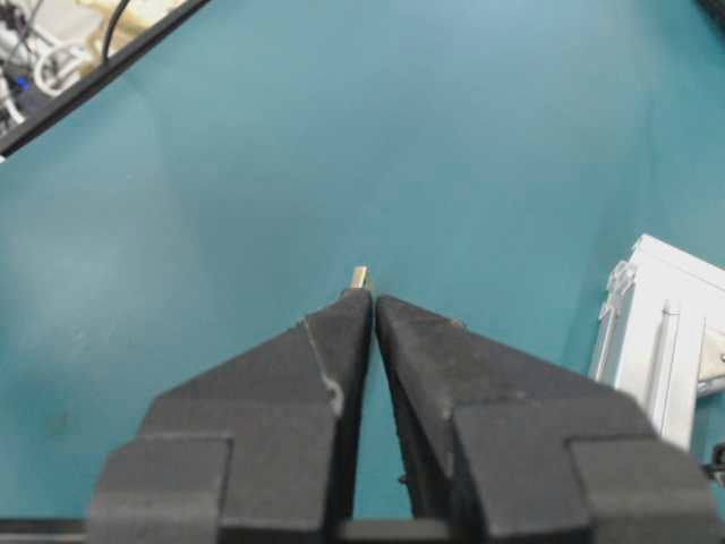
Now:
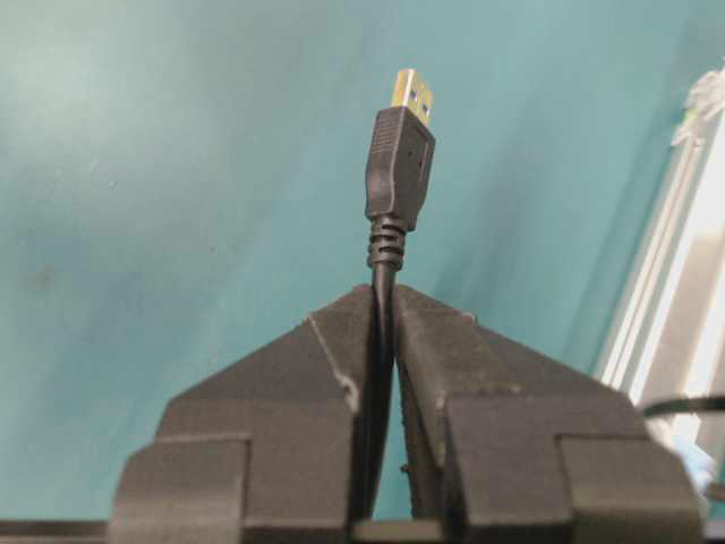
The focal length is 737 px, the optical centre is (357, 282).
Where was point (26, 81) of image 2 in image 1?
[59, 265]
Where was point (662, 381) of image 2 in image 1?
hidden
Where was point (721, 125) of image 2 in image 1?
[634, 296]
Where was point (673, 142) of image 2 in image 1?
[600, 316]
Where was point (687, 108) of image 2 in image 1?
[607, 290]
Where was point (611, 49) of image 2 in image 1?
[540, 246]
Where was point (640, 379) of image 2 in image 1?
hidden
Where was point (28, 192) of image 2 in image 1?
[54, 351]
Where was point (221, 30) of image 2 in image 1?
[222, 229]
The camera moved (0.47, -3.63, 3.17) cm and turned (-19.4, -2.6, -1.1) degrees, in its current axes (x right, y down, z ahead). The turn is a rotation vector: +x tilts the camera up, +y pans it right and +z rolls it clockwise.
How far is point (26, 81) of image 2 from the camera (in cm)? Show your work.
In image 1: (59, 265)
Lens distortion: small
Without the rotation = (59, 265) rotated by (19.4, 2.6, 1.1) degrees = (81, 0)
Parallax in y = 0 - 81 = -81 px
Pixels from centre = 0 - 282 = -282 px
Depth = (focal length * move down - pixels from centre * move ahead) / parallax = (737 * (-3.63) - (-282) * 3.17) / (-81) = (-2675.31 - (-893.94)) / (-81) = -1781.37 / (-81) = 22.0 cm
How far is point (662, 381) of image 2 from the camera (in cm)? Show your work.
In image 1: hidden, so can't triangulate
Depth by eye: about 19.9 cm
